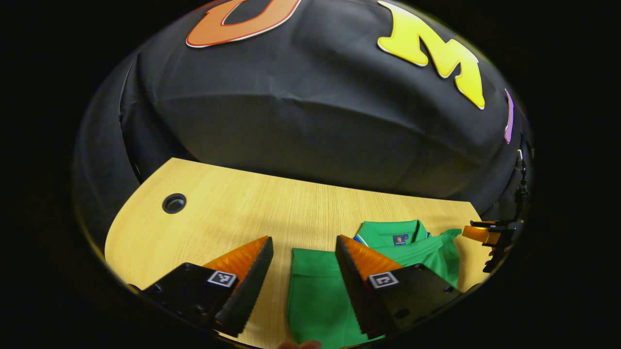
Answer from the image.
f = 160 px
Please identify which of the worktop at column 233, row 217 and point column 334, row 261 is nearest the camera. Point column 334, row 261.
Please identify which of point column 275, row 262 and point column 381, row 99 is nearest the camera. Point column 275, row 262.
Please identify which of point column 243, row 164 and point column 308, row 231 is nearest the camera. Point column 308, row 231.
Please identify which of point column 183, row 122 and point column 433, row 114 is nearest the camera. Point column 433, row 114.
